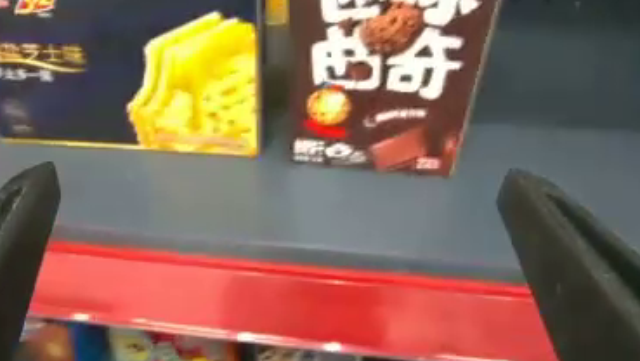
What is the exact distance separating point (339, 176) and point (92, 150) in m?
0.14

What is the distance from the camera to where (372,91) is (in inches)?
11.39

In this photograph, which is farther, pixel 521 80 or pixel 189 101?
pixel 521 80

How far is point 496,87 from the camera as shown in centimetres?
40.4

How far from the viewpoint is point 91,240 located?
0.873ft

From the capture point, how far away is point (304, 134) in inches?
12.06

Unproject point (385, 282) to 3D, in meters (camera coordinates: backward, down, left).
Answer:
(-0.264, 0.046, -0.029)

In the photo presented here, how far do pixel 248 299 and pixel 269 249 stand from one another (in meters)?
0.03

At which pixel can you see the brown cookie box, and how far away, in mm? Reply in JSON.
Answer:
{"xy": [399, 26], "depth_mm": 270}

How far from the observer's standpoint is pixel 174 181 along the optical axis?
0.978 feet

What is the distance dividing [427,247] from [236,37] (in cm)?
13.5

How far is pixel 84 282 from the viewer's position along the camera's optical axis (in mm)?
263

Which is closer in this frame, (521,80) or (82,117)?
(82,117)

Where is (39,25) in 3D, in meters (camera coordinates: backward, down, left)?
(-0.275, -0.078, 0.141)

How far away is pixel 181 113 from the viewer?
302mm

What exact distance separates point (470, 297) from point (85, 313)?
18.3cm

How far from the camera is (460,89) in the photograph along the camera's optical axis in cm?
28.9
